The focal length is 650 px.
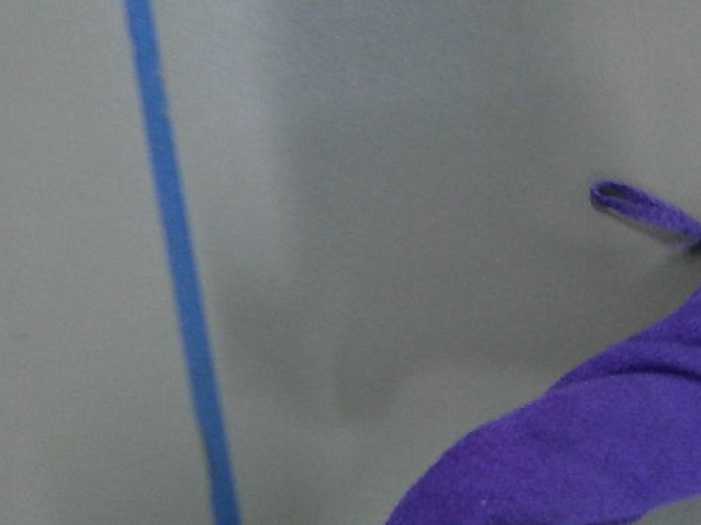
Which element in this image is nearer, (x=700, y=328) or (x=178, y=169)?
(x=700, y=328)

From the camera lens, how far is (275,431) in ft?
0.762

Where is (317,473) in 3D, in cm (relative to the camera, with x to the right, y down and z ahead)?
(-1.2, 7.5, 23.1)

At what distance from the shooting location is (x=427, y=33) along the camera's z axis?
23.1cm

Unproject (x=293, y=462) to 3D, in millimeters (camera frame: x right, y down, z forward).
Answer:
(-20, 71, 232)

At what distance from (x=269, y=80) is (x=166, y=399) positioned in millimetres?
120

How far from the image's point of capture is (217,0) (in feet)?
0.778

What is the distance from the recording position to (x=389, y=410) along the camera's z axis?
0.229 m

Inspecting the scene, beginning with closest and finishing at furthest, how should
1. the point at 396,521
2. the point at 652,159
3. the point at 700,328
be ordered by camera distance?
1. the point at 396,521
2. the point at 700,328
3. the point at 652,159

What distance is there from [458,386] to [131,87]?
159mm

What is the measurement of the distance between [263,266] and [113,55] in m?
0.094

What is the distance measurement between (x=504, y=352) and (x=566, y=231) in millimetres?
48

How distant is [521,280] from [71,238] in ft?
0.533

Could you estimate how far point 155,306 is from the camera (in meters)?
0.237

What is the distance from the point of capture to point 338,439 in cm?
23.1

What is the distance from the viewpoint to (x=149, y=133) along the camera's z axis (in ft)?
0.781

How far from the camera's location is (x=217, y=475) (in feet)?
0.767

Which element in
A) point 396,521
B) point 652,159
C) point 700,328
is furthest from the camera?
point 652,159

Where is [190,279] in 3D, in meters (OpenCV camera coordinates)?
(-0.057, 0.006, 0.236)

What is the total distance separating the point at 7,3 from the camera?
243 millimetres

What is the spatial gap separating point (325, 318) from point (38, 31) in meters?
0.148

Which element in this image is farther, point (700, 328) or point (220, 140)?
point (220, 140)

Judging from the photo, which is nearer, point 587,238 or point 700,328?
point 700,328
